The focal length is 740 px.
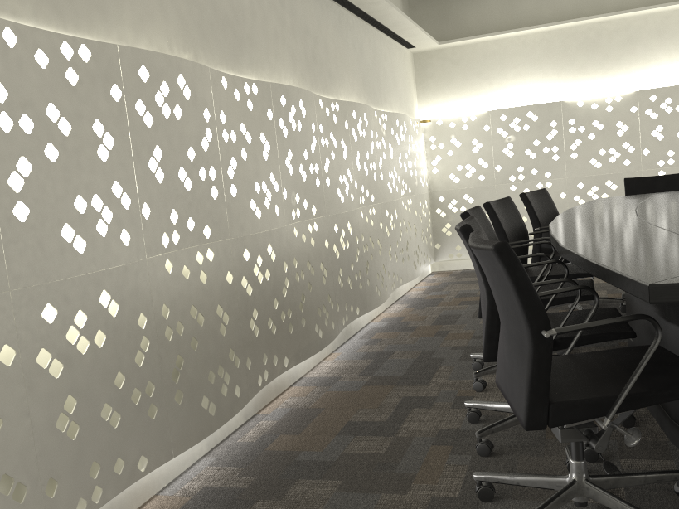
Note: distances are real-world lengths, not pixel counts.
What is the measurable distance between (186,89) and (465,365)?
181 cm

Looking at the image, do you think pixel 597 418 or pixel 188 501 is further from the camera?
pixel 188 501

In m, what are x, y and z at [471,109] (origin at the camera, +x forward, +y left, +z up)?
(6.72, -1.19, 1.30)

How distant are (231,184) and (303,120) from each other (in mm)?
926

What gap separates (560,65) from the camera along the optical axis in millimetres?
6454

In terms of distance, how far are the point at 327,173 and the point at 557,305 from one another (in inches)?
60.7

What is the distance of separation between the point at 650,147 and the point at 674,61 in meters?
0.73

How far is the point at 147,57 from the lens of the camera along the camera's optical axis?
2335 millimetres

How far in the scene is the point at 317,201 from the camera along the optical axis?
3.87 metres

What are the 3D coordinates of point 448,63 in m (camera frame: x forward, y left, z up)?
(6.73, -0.98, 1.72)

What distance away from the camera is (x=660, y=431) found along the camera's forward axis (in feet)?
8.05

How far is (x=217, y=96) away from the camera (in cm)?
283

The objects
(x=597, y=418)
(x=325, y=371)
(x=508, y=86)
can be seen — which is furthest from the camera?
(x=508, y=86)

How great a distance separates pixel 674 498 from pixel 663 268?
698 mm

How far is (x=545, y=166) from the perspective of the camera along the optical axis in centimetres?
647

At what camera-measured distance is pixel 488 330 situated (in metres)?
2.34

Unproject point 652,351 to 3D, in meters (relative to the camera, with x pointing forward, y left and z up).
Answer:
(1.65, -0.69, -0.22)

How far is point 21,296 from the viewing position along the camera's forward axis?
5.70ft

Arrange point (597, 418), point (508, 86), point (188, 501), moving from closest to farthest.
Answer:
1. point (597, 418)
2. point (188, 501)
3. point (508, 86)

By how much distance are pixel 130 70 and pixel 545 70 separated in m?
4.99

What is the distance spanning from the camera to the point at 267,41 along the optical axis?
3.50 m

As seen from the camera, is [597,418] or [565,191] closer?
[597,418]

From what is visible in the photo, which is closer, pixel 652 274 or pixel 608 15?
pixel 652 274
